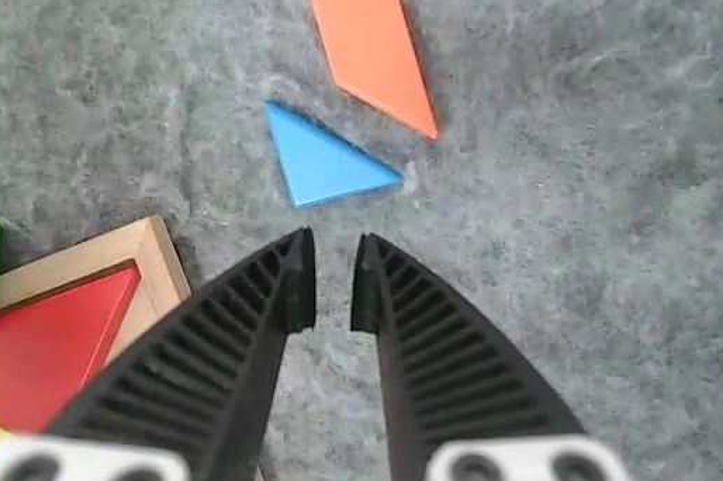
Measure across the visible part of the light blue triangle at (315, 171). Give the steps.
True size ≈ 2.4 cm
Edges: (296, 206), (336, 136)
Size in the image = √((336 − 296)² + (206 − 136)²) = 81 px
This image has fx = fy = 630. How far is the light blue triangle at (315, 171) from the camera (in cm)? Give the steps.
Depth = focal length × true size / size in the image = 630 × 2.4 / 81 = 18.7 cm
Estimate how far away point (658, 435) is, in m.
0.187
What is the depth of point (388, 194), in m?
0.196
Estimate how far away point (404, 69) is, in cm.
18.6
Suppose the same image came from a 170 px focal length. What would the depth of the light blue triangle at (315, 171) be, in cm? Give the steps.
Depth = focal length × true size / size in the image = 170 × 2.4 / 81 = 5.0 cm
